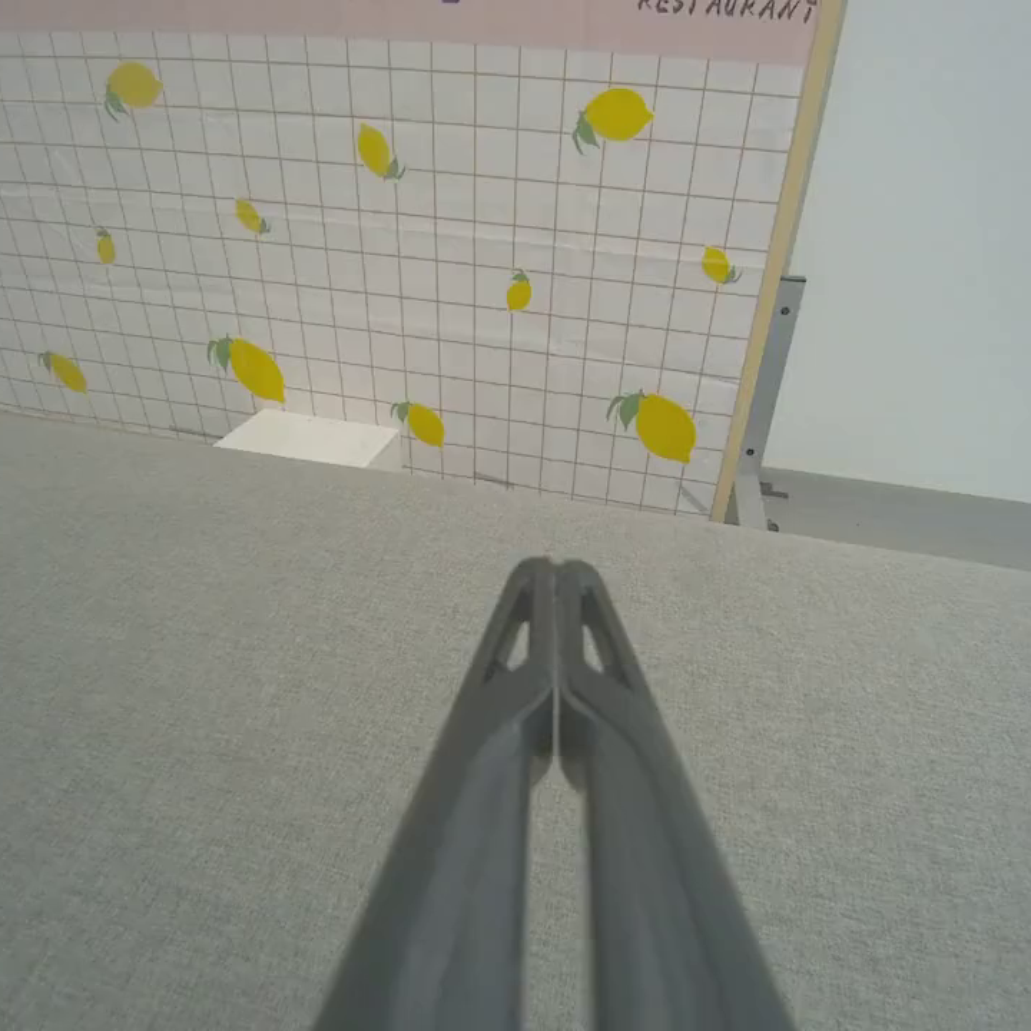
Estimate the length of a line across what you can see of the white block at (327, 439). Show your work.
Physical size: about 22.5 cm
Edges: (238, 426), (401, 450)
Size in the image = sqrt((401 - 238)^2 + (450 - 426)^2) = 165 px
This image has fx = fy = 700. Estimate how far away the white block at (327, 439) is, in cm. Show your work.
Depth = focal length * physical size / size in the image = 700 * 22.5 / 165 = 95.5 cm
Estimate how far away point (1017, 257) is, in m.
0.83
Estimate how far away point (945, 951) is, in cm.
22.2
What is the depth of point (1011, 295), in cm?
85.9
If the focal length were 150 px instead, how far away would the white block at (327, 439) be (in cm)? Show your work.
Depth = focal length * physical size / size in the image = 150 * 22.5 / 165 = 20.5 cm
